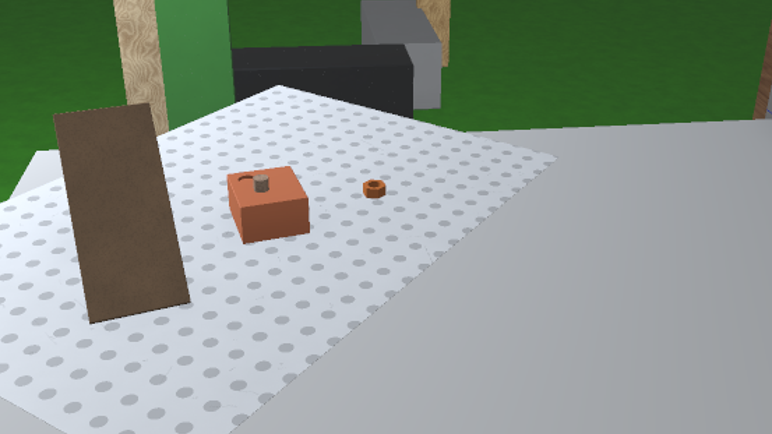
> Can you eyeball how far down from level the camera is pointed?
~28°
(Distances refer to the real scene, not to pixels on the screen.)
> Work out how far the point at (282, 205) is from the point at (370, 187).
~10.4 cm
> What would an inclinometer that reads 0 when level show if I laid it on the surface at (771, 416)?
~0°
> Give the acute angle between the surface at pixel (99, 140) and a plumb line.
~45°
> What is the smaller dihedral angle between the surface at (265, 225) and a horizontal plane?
~90°
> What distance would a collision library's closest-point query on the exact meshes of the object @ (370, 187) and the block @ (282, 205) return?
~6.5 cm
